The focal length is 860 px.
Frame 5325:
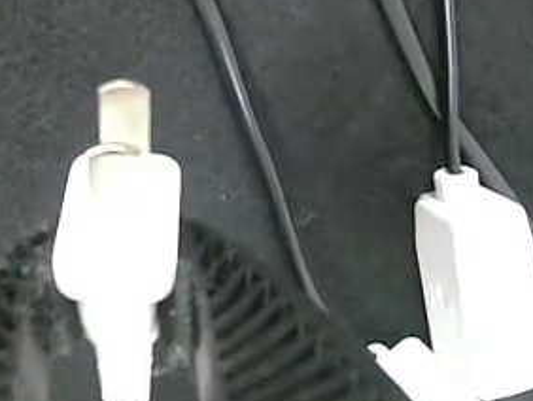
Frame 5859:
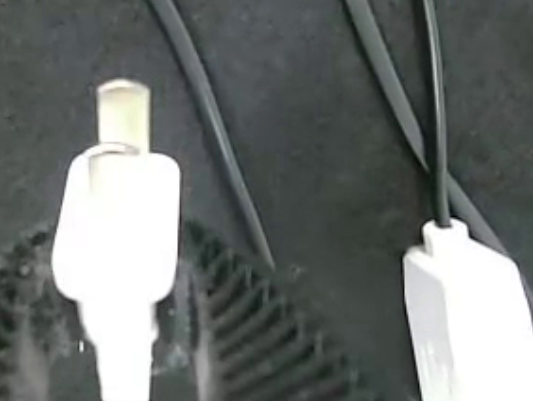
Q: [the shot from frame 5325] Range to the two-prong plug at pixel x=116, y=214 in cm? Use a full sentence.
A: The two-prong plug at pixel x=116, y=214 appears at a camera distance of 12.2 cm.
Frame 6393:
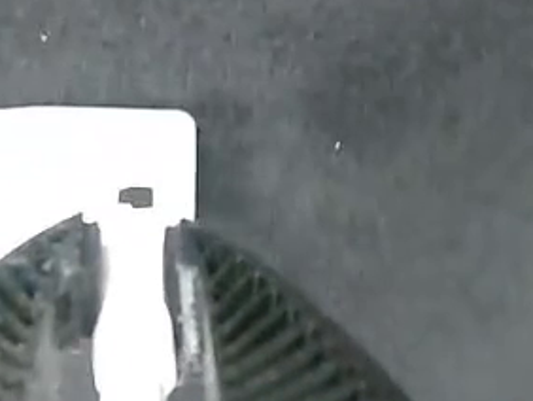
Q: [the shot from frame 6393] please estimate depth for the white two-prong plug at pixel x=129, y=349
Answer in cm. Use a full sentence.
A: Seen from the camera, the white two-prong plug at pixel x=129, y=349 lies at a depth of 12.3 cm.
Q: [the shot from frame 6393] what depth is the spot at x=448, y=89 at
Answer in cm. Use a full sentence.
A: From where the picture was taken, the spot at x=448, y=89 is about 17.9 cm away.
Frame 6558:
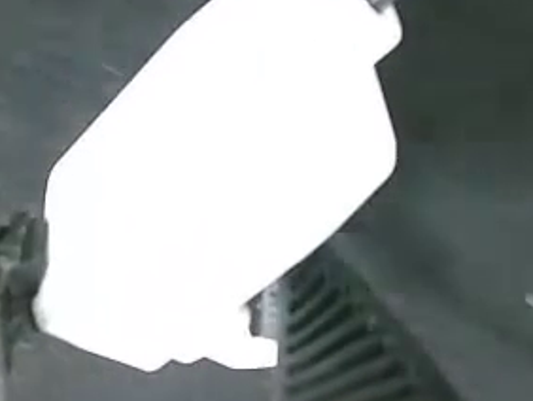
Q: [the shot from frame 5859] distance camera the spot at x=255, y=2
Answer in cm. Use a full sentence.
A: The picture puts the spot at x=255, y=2 at a depth of 19.4 cm.
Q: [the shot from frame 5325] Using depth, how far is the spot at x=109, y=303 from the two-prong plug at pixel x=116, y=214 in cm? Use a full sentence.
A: Taking depth into account, the spot at x=109, y=303 and the two-prong plug at pixel x=116, y=214 are 1.3 cm apart.
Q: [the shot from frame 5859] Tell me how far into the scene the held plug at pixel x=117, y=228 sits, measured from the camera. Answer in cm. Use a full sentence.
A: The range from the camera to the held plug at pixel x=117, y=228 is 11.4 cm.
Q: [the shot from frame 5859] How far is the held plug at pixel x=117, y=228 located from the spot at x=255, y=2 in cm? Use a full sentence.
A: Measured in 3D, the distance from the held plug at pixel x=117, y=228 to the spot at x=255, y=2 is 9.5 cm.
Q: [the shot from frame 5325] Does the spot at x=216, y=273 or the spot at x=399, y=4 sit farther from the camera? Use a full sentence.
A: Comparing the spot at x=399, y=4 and the spot at x=216, y=273, the more distant object is the spot at x=399, y=4.
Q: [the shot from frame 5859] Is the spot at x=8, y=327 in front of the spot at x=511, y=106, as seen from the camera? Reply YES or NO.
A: YES
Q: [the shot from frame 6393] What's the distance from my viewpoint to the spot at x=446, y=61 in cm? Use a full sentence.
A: From the lens, the spot at x=446, y=61 is about 17.5 cm away.
